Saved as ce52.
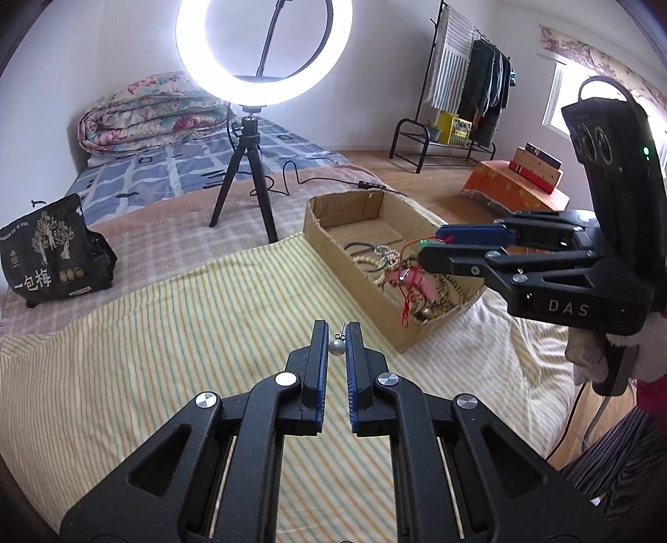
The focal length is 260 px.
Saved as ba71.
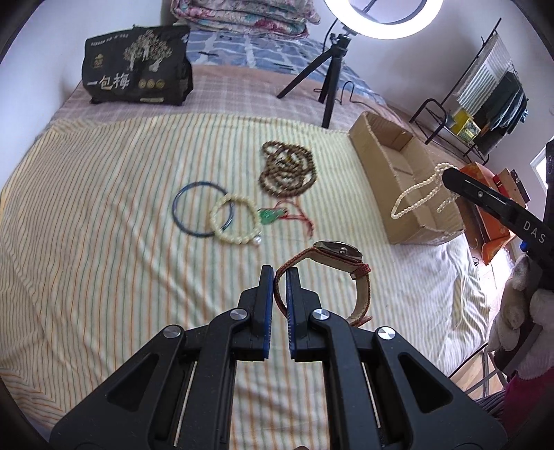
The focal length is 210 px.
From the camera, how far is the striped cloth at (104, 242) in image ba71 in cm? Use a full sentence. The striped cloth at (104, 242) in image ba71 sits 16.9 centimetres from the camera.
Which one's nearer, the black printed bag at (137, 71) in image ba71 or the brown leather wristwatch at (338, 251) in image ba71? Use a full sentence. Comparing how far the black printed bag at (137, 71) in image ba71 and the brown leather wristwatch at (338, 251) in image ba71 are from the camera, the nearer is the brown leather wristwatch.
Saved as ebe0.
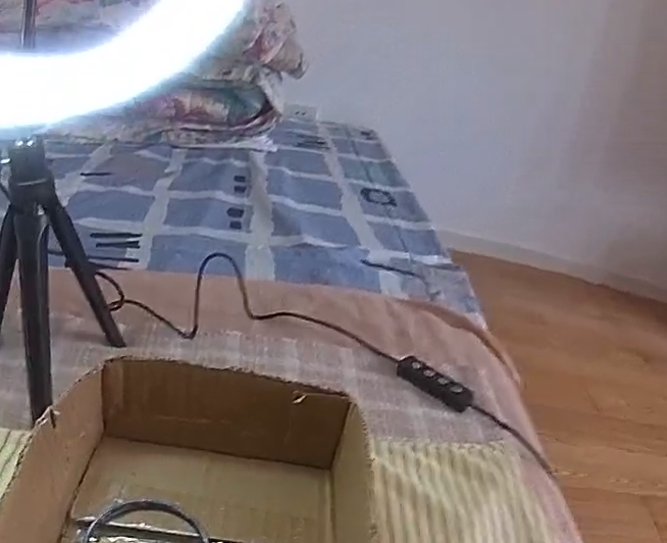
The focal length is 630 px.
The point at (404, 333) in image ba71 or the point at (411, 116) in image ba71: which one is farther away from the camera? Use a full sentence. Comparing how far the point at (404, 333) in image ba71 and the point at (411, 116) in image ba71 are from the camera, the farther is the point at (411, 116) in image ba71.
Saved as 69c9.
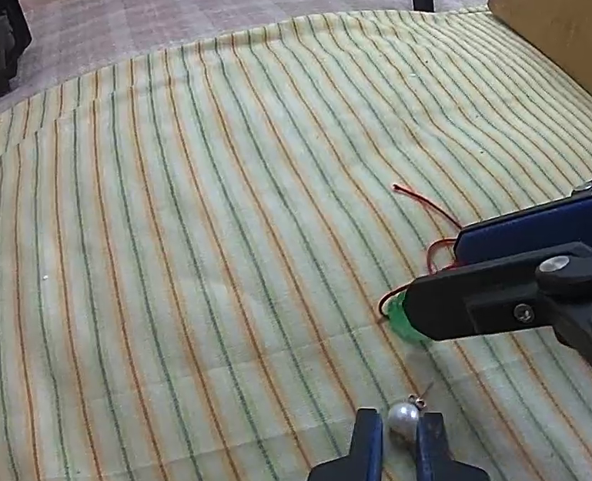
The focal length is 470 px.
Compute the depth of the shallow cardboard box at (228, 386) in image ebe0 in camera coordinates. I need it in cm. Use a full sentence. The shallow cardboard box at (228, 386) in image ebe0 sits 37.8 centimetres from the camera.
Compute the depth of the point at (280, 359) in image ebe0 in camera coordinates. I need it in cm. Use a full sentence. The point at (280, 359) in image ebe0 has a depth from the camera of 51.8 centimetres.
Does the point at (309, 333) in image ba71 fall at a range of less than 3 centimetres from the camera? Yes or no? No.
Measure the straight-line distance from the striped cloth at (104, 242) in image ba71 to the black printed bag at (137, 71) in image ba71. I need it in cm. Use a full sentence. The distance of the striped cloth at (104, 242) in image ba71 from the black printed bag at (137, 71) in image ba71 is about 28.8 centimetres.
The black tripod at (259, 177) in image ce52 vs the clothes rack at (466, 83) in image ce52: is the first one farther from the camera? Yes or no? No.
